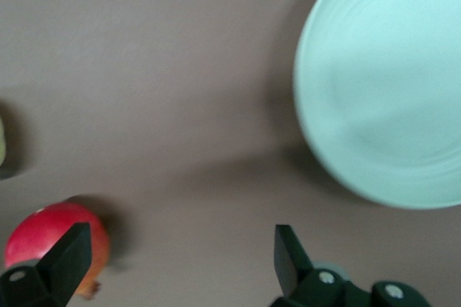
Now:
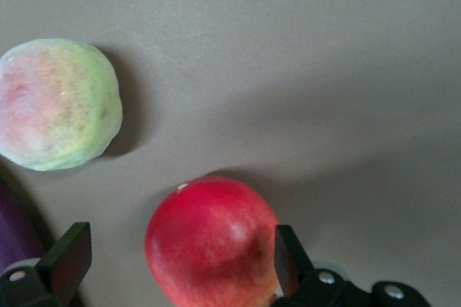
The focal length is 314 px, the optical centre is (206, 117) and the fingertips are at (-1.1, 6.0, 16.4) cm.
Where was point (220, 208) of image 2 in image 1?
[54, 230]
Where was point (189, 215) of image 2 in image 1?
[34, 233]
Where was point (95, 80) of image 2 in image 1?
out of view
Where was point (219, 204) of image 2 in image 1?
[54, 228]
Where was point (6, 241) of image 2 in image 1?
out of view
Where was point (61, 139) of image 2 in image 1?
out of view
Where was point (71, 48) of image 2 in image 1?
out of view
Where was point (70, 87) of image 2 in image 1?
out of view
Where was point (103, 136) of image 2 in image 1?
out of view
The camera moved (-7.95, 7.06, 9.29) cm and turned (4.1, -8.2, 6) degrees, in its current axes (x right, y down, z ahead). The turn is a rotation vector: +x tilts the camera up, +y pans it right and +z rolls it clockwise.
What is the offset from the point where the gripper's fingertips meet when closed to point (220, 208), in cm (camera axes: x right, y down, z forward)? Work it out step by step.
Match in image 1: (54, 230)
Lens distortion: small
With the camera's turn undone = (54, 230) rotated by (-4.1, 8.2, -6) degrees = (116, 262)
Disparity in x = 116 - 220 = -104 px
Pixels from centre = 116 - 206 = -90 px
Depth = (focal length · move right - pixels from centre · move ahead) / disparity = (314 · (-7.95) - (-90) · 9.29) / (-104) = (-2496.3 - (-836.1)) / (-104) = -1660.2 / (-104) = 16.0 cm
Right of the camera = (x - centre x) · depth / focal length = (220 - 206) · 16.0 / 314 = 0.7 cm
Down from the camera = (y - centre y) · depth / focal length = (208 - 117) · 16.0 / 314 = 4.6 cm
From the fingertips = (right, down, depth) - fingertips = (0.7, 4.6, 16.0) - (-1.1, 6.0, 16.4) = (1.8, -1.4, -0.4) cm
Would closing now pinch that exact spot? maybe
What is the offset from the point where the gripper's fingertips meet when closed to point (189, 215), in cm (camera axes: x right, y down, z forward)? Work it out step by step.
Match in image 1: (34, 233)
Lens distortion: small
With the camera's turn undone = (34, 233) rotated by (-4.1, 8.2, -6) degrees = (98, 266)
Disparity in x = 98 - 189 = -91 px
Pixels from centre = 98 - 206 = -108 px
Depth = (focal length · move right - pixels from centre · move ahead) / disparity = (314 · (-7.95) - (-108) · 9.29) / (-91) = (-2496.3 - (-1003.32)) / (-91) = -1492.98 / (-91) = 16.4 cm
Right of the camera = (x - centre x) · depth / focal length = (189 - 206) · 16.4 / 314 = -0.9 cm
Down from the camera = (y - centre y) · depth / focal length = (215 - 117) · 16.4 / 314 = 5.1 cm
From the fingertips = (right, down, depth) - fingertips = (-0.9, 5.1, 16.4) - (-1.1, 6.0, 16.4) = (0.2, -0.9, 0.0) cm
Would closing now pinch that exact spot? yes
